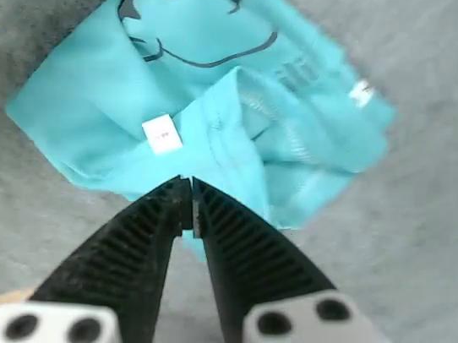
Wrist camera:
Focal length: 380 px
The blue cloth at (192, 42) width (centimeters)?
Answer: 16.8 cm
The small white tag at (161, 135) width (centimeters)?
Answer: 1.7 cm
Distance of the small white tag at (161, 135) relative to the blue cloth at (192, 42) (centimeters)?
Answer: 5.3 cm
